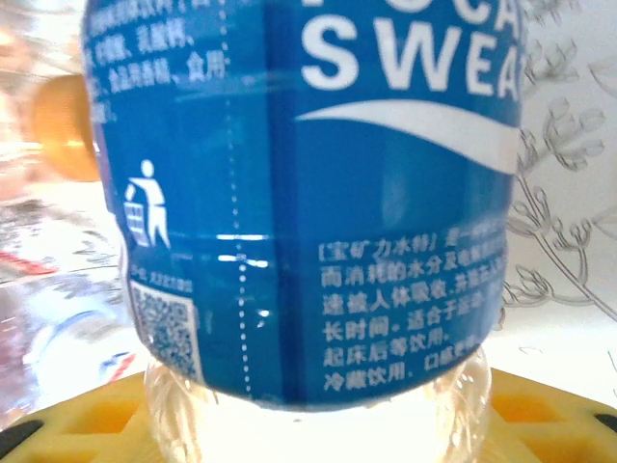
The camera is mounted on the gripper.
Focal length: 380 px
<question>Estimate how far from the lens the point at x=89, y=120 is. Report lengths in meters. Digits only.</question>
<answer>0.129</answer>
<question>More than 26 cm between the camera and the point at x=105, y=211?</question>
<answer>nope</answer>
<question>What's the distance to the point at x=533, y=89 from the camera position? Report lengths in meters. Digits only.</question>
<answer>0.117</answer>
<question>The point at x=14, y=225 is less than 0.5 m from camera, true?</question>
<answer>yep</answer>
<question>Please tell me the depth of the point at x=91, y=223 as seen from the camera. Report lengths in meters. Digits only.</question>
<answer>0.179</answer>
